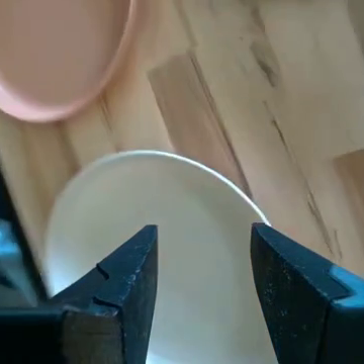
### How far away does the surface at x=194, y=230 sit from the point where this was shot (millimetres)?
251 mm

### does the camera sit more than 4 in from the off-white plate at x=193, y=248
yes

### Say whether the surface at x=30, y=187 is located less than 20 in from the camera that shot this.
yes

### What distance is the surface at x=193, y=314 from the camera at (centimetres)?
26.5 cm

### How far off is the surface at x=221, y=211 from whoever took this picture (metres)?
0.239 m

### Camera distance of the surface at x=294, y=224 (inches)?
8.8 in

